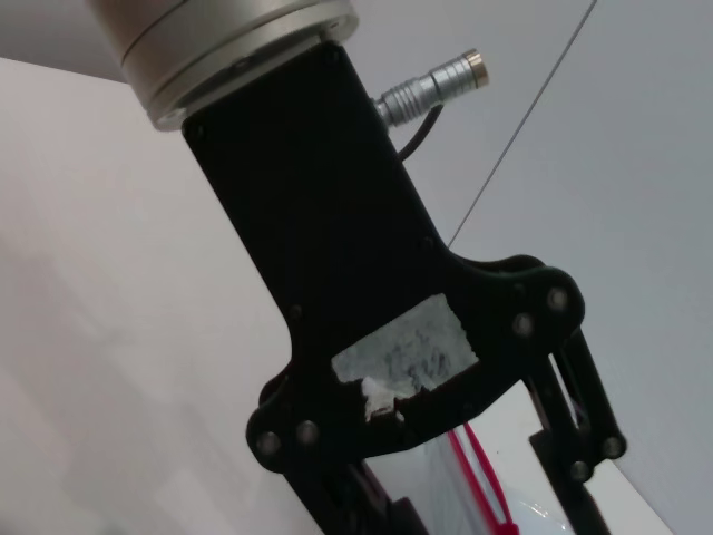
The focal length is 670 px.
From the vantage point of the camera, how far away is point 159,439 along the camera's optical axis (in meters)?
0.343

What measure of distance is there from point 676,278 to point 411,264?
16.46 inches

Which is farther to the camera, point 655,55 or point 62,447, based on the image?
point 655,55

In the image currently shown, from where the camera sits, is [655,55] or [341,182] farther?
[655,55]

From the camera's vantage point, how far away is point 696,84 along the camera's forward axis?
1.484 ft

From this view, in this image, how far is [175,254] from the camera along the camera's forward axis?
1.500ft

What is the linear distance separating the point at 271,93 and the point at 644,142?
43.7 cm

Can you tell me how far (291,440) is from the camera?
11.5cm

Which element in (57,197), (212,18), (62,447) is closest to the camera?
(212,18)

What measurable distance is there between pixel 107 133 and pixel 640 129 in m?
0.407

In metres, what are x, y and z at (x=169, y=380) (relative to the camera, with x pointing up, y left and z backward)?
(-0.061, 0.107, -0.372)

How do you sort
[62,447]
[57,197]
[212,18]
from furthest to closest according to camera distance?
[57,197]
[62,447]
[212,18]

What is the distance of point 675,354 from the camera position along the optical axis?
0.477 metres

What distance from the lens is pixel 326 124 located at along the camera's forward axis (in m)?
0.110

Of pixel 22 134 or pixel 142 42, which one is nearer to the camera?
pixel 142 42

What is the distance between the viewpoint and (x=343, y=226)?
111 millimetres

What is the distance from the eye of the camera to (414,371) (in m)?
0.112

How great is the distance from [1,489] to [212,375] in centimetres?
12.7

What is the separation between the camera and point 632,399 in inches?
19.85

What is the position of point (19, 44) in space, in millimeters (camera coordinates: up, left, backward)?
(208, 319, -630)

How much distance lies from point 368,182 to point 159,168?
45.8 cm

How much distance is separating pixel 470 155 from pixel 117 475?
418 millimetres

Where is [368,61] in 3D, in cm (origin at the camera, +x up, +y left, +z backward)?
(22.1, -0.4, -72.3)
